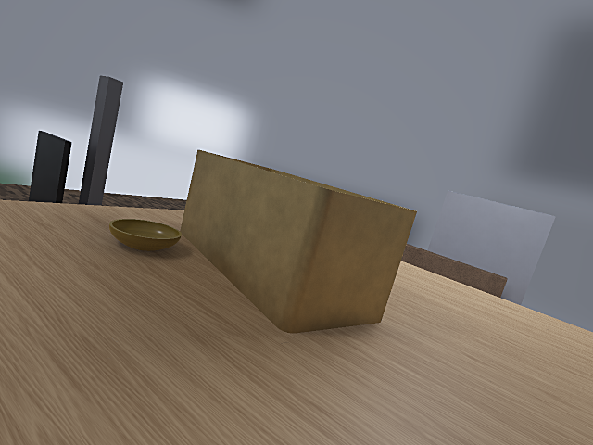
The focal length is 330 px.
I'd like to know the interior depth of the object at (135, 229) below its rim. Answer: 28 mm
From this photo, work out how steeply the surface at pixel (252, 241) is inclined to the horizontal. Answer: 90°
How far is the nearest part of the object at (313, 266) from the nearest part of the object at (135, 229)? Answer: 38 mm
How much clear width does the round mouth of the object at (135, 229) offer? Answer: 99 mm
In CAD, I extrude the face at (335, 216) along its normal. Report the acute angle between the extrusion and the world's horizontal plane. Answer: 0°
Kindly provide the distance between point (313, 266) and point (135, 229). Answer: 348 mm
